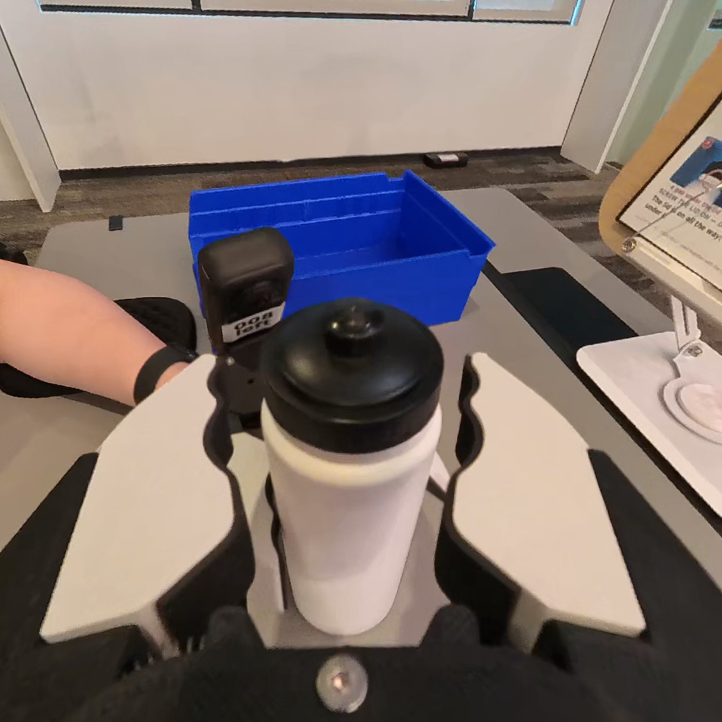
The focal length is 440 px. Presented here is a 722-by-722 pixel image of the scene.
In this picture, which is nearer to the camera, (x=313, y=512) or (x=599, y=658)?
(x=599, y=658)

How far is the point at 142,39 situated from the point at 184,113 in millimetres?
355

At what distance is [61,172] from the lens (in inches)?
97.50

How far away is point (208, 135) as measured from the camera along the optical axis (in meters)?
2.591

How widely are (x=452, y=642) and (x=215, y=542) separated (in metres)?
0.039

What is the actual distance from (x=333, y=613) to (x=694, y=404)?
0.400 metres

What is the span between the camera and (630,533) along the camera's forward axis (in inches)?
2.86

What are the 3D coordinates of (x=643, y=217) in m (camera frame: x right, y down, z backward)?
(0.244, -0.123, -0.392)

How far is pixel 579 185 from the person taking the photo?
2948 mm

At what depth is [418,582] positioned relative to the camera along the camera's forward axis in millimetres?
301

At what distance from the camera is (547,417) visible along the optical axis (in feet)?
0.330

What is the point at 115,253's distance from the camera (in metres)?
0.596

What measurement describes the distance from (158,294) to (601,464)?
546 millimetres

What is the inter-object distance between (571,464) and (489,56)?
3397 millimetres

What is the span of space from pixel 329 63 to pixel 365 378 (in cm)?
296.1

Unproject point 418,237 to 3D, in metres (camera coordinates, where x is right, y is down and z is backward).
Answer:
(0.074, -0.159, -0.584)

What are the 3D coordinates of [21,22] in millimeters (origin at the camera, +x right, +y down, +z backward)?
(-1592, -1572, -2062)

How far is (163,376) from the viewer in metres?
0.338

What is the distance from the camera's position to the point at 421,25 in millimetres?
2592
